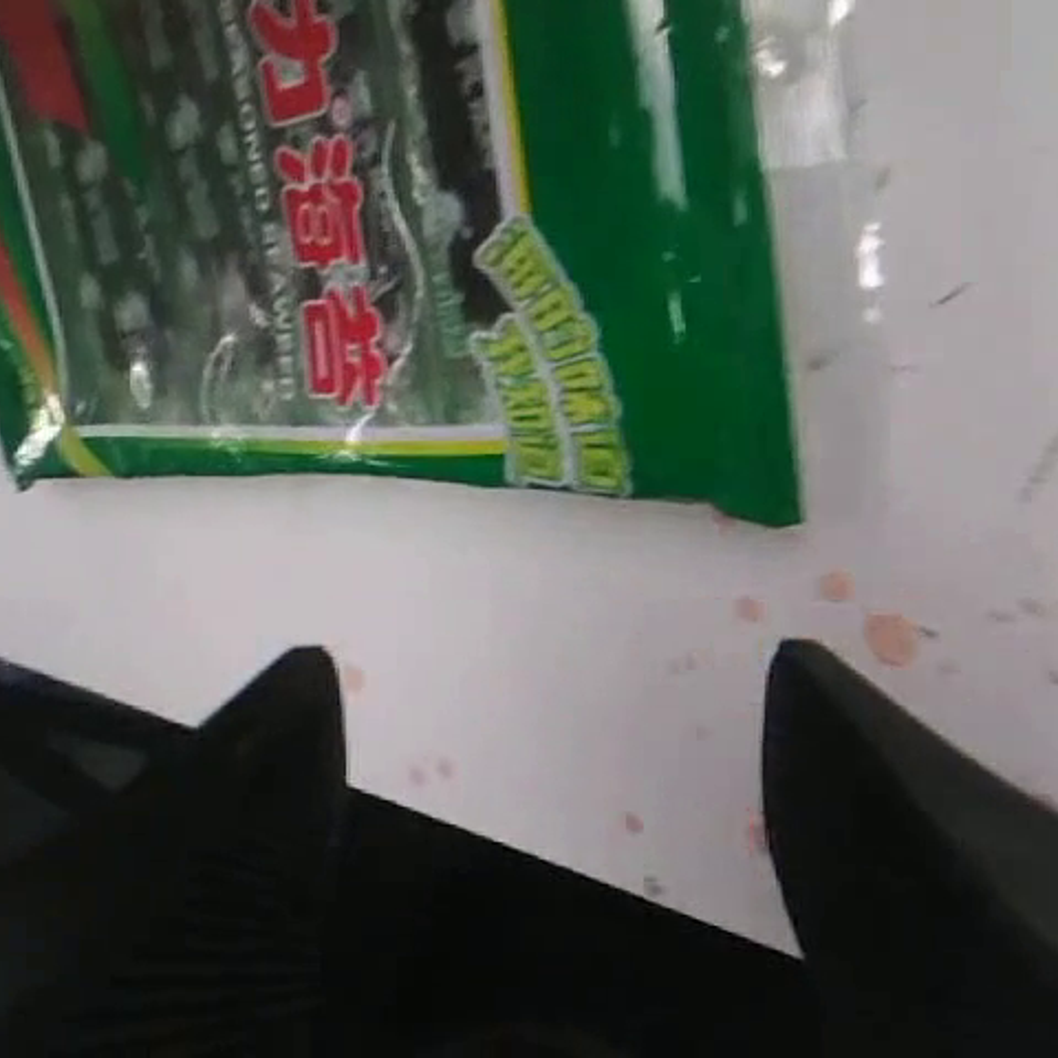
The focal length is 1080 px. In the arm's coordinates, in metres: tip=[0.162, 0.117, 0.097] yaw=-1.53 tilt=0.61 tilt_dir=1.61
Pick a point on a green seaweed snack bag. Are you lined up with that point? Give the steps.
Green seaweed snack bag: at (386, 245)
Going straight down, the gripper lands at: (880, 494)
Gap right in the image ≈ -0.100 m
Gap up in the image ≈ 0.041 m
Image right, in the arm's axes = (cos(yaw), sin(yaw)) = (cos(-1.53), sin(-1.53)) = (0.041, -0.999)
Image up, in the arm's axes = (-sin(yaw), cos(yaw)) = (0.999, 0.041)
Move = gap right · image right + gap up · image up = -0.100 · (0.041, -0.999) + 0.041 · (0.999, 0.041) = (0.037, 0.102) m
Target = tip + move = (0.162, 0.117) + (0.037, 0.102) = (0.199, 0.219) m
Length of the move = √(0.037² + 0.102²) = 0.109 m
Lined up (within 0.02 m)? 0.109 ≥ 0.02, so no
